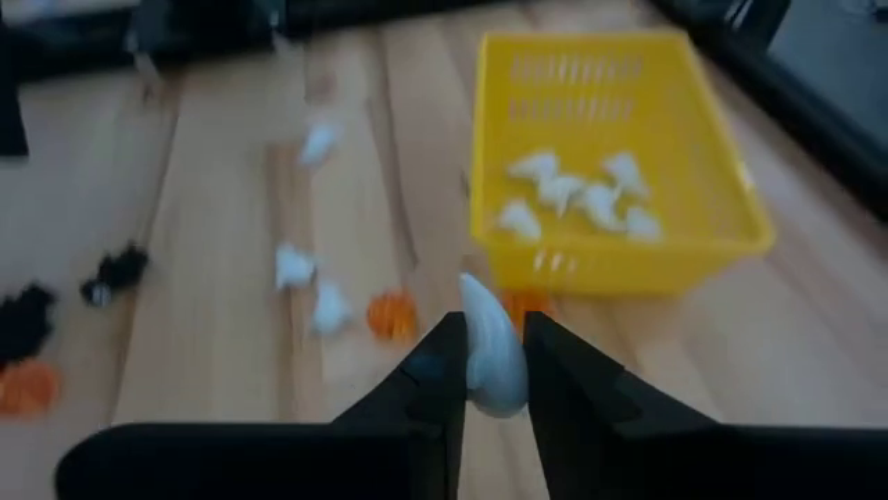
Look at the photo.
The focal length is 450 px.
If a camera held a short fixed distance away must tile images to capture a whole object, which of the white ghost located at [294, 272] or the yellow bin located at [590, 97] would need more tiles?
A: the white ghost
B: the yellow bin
B

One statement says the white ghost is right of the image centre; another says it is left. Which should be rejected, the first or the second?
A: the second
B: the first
B

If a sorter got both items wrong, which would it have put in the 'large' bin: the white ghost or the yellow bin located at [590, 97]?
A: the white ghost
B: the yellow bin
A

